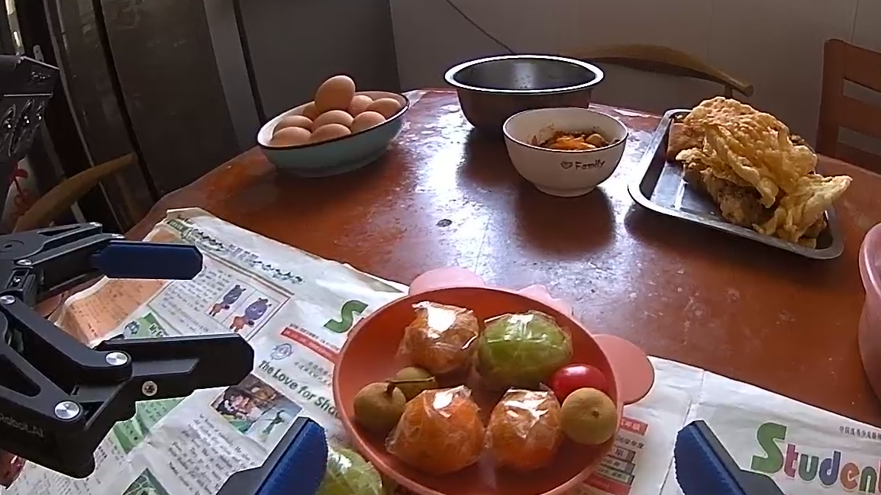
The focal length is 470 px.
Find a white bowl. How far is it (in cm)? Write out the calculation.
Location: (563, 174)
Opposite edges: (508, 152), (622, 152)
Size in the image = 622 - 508 = 114 px
Actual size ≈ 9.9 cm
Depth = focal length · actual size / size in the image = 470 · 9.9 / 114 = 40.8 cm
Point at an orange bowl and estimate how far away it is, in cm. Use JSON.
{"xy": [367, 360], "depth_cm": 26.2}
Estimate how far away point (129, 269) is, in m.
0.171
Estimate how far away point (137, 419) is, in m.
0.243
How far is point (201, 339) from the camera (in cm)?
12.8
